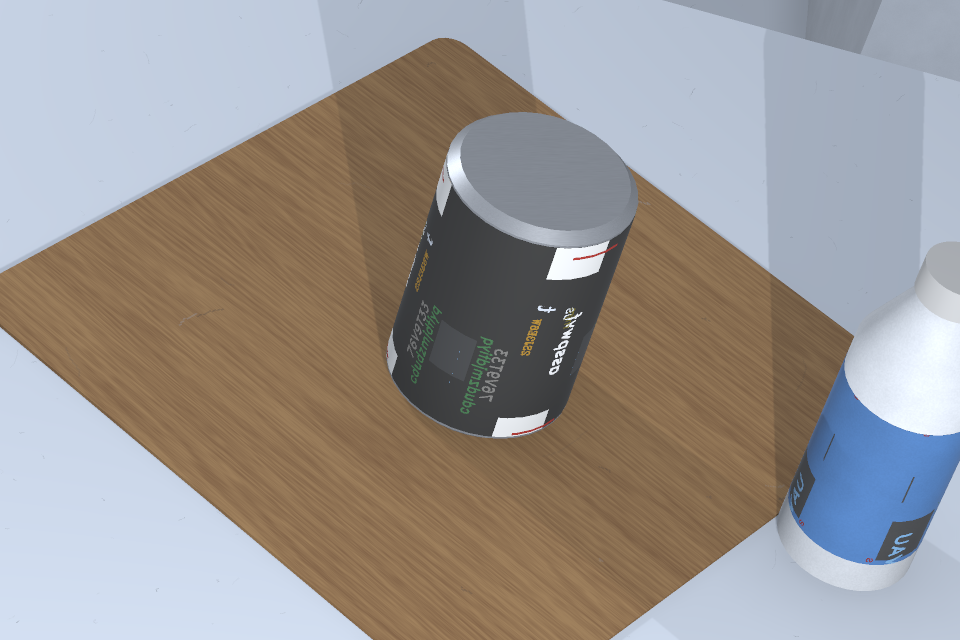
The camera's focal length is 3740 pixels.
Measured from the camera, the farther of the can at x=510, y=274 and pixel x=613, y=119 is pixel x=613, y=119.
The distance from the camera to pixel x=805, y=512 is 1.42 metres.
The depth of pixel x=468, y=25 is 1.63 metres.
